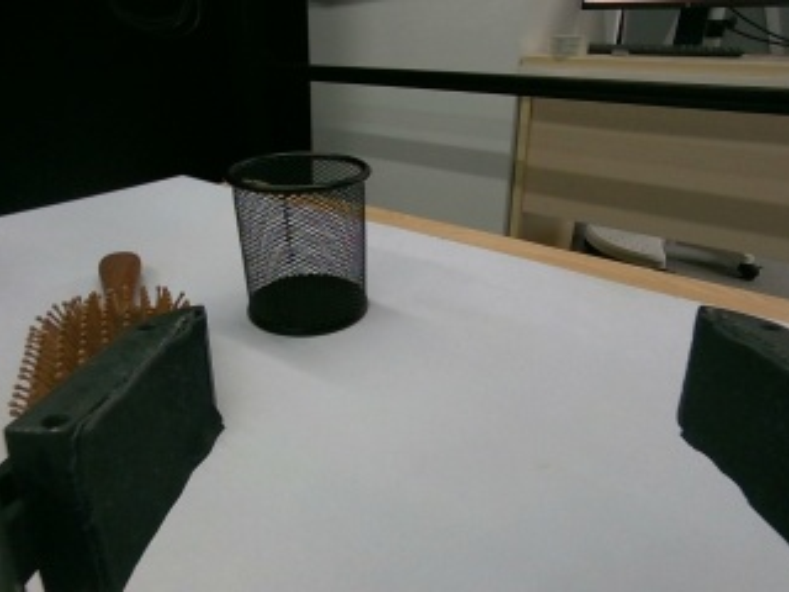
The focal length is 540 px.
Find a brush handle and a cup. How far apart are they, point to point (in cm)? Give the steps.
Brush handle: pixel (122, 265), depth ~ 40.0 cm
Cup: pixel (297, 188), depth ~ 30.2 cm
Difference across the image ~ 15.5 cm
Depth difference = 40.0 - 30.2 = 9.8 cm
Total distance = sqrt(difference across the image**2 + depth difference**2) = sqrt(15.5**2 + 9.8**2) = 18.3 cm
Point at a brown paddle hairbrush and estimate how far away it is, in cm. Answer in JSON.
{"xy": [82, 324], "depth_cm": 30.5}
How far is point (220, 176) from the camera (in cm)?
171.7
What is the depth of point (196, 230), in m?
0.52
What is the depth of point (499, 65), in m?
1.40
